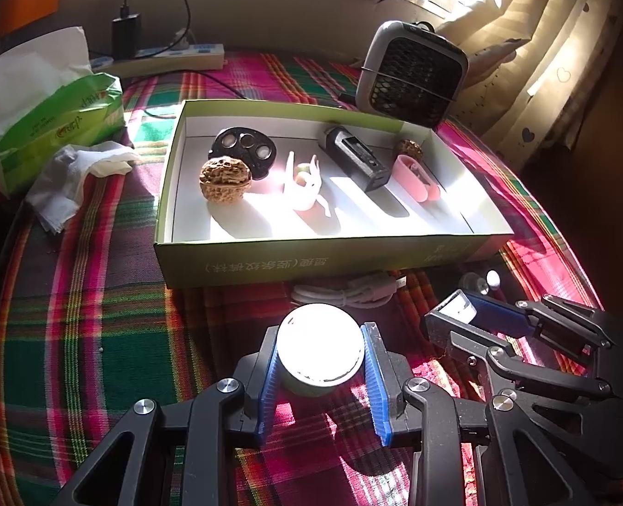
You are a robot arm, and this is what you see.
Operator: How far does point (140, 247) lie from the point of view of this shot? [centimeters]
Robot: 14.0
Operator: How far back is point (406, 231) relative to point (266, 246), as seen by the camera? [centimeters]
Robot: 8.0
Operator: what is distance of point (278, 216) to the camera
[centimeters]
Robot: 17.5
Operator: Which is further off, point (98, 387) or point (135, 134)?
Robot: point (135, 134)
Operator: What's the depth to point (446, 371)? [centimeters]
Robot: 13.9
